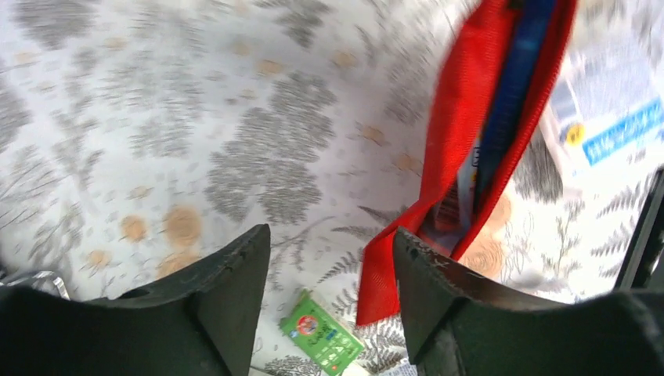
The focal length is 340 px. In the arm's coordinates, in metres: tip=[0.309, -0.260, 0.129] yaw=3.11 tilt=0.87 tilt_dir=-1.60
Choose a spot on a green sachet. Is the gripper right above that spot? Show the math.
Green sachet: at (321, 334)
Spot straight below the gripper: (331, 215)
Gap right in the image ≈ -0.007 m
Gap up in the image ≈ -0.088 m
Image right, in the arm's axes = (cos(yaw), sin(yaw)) = (cos(3.11), sin(3.11)) = (-1.000, 0.032)
Image up, in the arm's axes = (-sin(yaw), cos(yaw)) = (-0.032, -1.000)
Move = gap right × image right + gap up × image up = -0.007 × (-1.000, 0.032) + (-0.088) × (-0.032, -1.000) = (0.010, 0.088) m
New position = tip + move = (0.309, -0.260) + (0.010, 0.088) = (0.319, -0.172) m
Length of the move = √(0.010² + 0.088²) = 0.089 m
Lined up (within 0.02 m)? 0.089 ≥ 0.02, so no
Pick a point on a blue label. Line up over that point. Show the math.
Blue label: at (623, 132)
Spot straight below the gripper: (331, 215)
Gap right in the image ≈ 0.217 m
Gap up in the image ≈ 0.062 m
Image right, in the arm's axes = (cos(yaw), sin(yaw)) = (cos(3.11), sin(3.11)) = (-1.000, 0.032)
Image up, in the arm's axes = (-sin(yaw), cos(yaw)) = (-0.032, -1.000)
Move = gap right × image right + gap up × image up = 0.217 × (-1.000, 0.032) + 0.062 × (-0.032, -1.000) = (-0.219, -0.055) m
New position = tip + move = (0.309, -0.260) + (-0.219, -0.055) = (0.090, -0.315) m
Length of the move = √((-0.219)² + (-0.055)²) = 0.226 m
Already lined up (within 0.02 m)? 0.226 ≥ 0.02, so no
